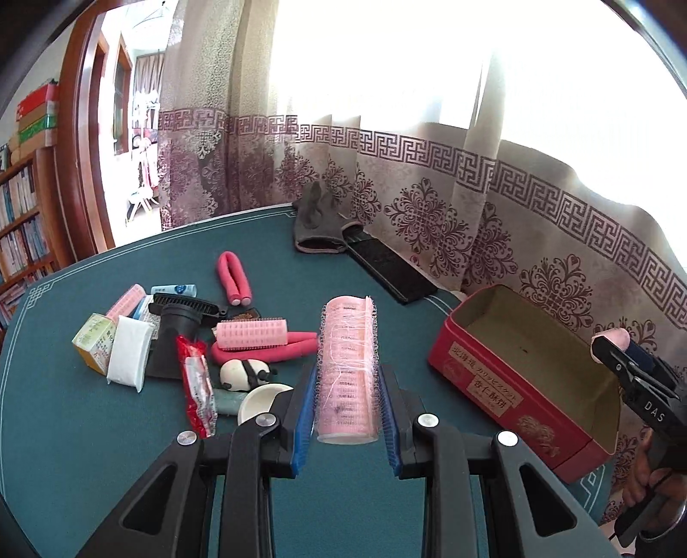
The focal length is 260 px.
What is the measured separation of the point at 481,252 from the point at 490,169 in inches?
5.91

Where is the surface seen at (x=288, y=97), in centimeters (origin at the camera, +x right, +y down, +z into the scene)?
(-13.7, -47.4, 46.6)

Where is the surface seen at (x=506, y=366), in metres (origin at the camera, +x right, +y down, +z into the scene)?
(0.143, 0.058, 0.203)

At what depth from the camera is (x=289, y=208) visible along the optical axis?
0.583 metres

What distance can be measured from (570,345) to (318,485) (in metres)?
0.372

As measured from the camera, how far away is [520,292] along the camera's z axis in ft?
1.109

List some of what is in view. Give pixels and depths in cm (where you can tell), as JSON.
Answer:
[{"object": "red packet", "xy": [196, 386], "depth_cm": 19.1}, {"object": "open red tin box", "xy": [507, 378], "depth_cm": 20.3}, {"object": "pink hair roller", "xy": [348, 369], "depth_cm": 11.0}, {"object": "yellow box", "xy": [92, 348]}, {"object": "grey glove", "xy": [318, 228], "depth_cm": 46.5}]

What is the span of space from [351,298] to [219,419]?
0.179 meters

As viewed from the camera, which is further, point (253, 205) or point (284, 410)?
point (253, 205)

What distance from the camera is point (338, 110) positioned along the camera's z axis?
48.2 centimetres

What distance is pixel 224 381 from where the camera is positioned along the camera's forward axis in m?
0.218

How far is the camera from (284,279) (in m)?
0.377

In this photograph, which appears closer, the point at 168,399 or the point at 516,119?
the point at 168,399

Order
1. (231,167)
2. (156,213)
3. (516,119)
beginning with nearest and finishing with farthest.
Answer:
(516,119) < (231,167) < (156,213)

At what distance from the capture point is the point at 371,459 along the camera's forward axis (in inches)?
7.80

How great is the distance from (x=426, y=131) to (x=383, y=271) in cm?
25.9

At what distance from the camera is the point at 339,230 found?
0.460m

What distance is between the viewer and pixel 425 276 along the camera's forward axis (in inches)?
17.50
